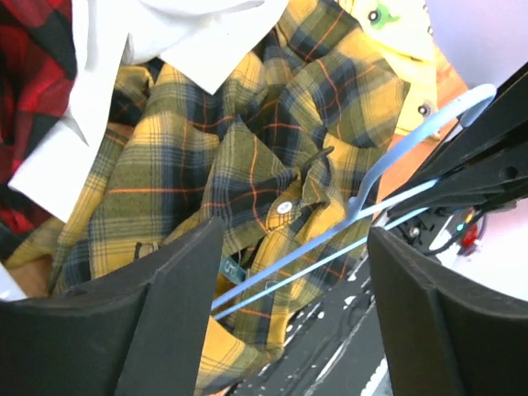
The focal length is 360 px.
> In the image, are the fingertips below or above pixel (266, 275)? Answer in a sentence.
The fingertips appear above pixel (266, 275) in the image.
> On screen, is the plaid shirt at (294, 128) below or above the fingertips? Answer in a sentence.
In the picture, the plaid shirt at (294, 128) is above the fingertips.
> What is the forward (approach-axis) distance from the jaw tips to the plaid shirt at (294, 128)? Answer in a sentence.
Measured along the approach axis, the fingertips are short of the plaid shirt at (294, 128) by 7.1 inches.
